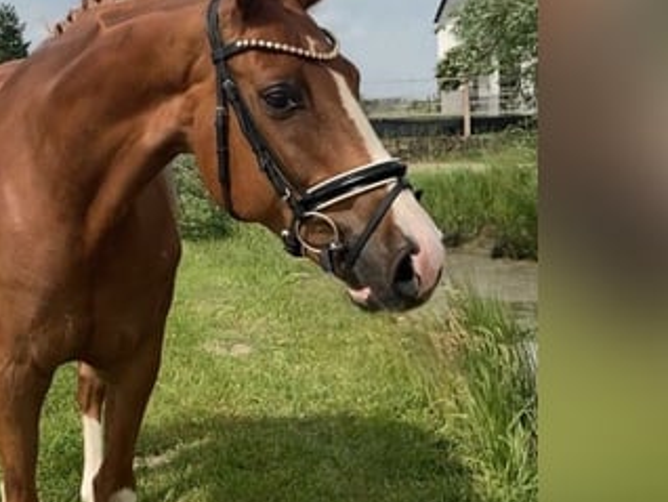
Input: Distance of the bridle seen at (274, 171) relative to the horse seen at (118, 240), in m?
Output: About 0.54 m.
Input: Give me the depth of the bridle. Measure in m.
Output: About 2.26 m.
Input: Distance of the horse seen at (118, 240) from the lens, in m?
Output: About 2.68 m.
